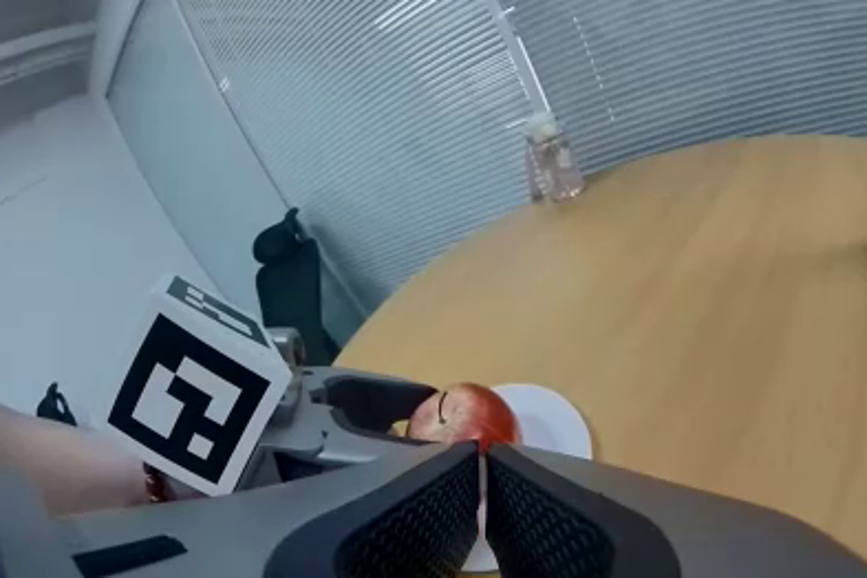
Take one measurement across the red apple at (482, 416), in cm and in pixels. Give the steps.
Physical size ~ 6.2 cm
Endpoints: (421, 408), (517, 422)
Size in pixels = sqrt((517 - 421)**2 + (422 - 408)**2) = 97 px
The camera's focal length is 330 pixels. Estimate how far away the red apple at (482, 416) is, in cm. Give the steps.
Depth = focal length * physical size / size in pixels = 330 * 6.2 / 97 = 21.1 cm
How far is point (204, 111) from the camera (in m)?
1.08
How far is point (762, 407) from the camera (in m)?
0.17
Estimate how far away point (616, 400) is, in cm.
23.6
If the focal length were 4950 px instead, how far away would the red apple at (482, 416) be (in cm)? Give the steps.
Depth = focal length * physical size / size in pixels = 4950 * 6.2 / 97 = 316.4 cm
